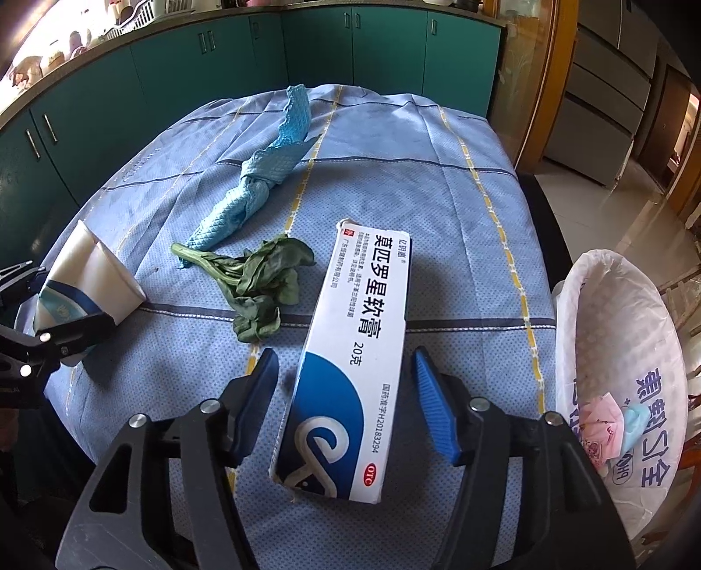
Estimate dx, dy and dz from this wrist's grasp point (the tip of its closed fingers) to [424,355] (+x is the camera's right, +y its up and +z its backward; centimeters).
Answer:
(3.2, 0.7, 2.1)

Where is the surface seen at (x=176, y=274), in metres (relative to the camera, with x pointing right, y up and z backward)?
(-0.119, 0.007, -0.162)

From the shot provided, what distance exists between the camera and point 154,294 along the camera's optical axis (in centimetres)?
15.3

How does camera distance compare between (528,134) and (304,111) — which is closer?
(304,111)

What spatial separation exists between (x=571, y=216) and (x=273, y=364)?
4.669ft

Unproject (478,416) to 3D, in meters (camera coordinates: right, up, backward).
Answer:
(0.040, -0.040, -0.068)

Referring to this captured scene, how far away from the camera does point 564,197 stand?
101.2 cm

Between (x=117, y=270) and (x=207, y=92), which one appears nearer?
(x=117, y=270)

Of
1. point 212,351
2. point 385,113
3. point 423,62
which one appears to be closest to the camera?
point 212,351

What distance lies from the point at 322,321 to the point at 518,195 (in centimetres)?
21.6

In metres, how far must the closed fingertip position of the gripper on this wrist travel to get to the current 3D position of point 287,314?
0.042

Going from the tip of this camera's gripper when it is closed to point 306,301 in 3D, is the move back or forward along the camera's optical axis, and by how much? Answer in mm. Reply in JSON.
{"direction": "forward", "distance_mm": 19}

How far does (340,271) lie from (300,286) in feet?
0.120

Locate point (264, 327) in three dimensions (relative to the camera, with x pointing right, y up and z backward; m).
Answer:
(-0.041, -0.021, -0.129)

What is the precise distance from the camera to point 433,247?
16.9cm

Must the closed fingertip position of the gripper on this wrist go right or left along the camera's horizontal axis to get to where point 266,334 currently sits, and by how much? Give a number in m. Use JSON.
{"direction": "left", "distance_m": 0.041}

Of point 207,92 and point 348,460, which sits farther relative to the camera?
point 207,92

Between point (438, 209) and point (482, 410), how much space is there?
156mm

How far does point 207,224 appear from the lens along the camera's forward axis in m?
0.171

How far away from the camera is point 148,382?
0.389ft

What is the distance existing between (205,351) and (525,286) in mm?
200

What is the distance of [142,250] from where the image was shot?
177mm

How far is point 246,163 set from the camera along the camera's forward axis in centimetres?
18.3

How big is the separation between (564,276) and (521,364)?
3.027 ft

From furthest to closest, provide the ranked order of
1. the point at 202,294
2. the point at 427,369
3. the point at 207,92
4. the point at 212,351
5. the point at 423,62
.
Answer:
the point at 423,62
the point at 207,92
the point at 202,294
the point at 212,351
the point at 427,369

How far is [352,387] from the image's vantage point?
9.7 cm

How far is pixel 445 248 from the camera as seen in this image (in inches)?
6.62
